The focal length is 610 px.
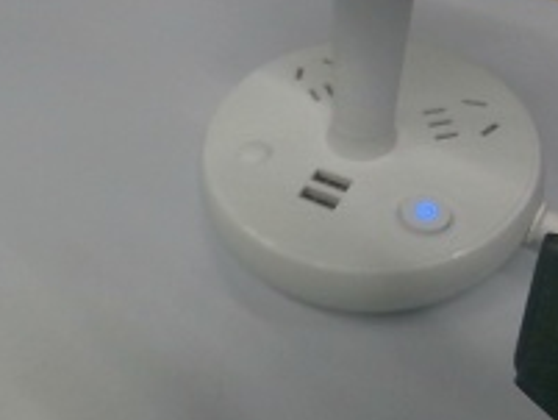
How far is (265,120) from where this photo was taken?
234mm

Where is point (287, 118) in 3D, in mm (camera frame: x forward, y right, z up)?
(234, 2, 35)

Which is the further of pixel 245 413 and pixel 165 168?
pixel 165 168

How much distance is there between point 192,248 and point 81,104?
10.9cm

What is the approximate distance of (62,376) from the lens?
0.664ft

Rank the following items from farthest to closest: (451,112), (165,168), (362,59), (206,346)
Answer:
(165,168), (451,112), (206,346), (362,59)

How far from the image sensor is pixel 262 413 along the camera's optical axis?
19.5cm

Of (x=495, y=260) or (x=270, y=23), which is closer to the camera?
(x=495, y=260)

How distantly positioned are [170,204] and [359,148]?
0.265ft

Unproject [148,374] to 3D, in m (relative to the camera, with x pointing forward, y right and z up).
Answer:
(0.203, -0.045, -0.056)

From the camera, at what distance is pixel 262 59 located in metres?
0.30

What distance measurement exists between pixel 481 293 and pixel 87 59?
0.726 feet

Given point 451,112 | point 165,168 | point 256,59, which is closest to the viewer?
point 451,112

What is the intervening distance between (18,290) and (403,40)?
6.48 inches

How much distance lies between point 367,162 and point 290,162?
2.6cm

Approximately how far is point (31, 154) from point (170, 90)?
7.4 centimetres

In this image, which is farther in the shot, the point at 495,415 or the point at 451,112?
the point at 451,112

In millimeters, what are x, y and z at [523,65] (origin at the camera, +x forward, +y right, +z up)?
(289, 104, 63)

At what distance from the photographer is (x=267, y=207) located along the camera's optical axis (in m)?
0.21

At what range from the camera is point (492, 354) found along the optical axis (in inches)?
8.10

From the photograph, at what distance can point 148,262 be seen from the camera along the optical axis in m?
0.23

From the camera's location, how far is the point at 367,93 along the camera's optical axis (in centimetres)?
19.8

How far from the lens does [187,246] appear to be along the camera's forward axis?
0.23 m
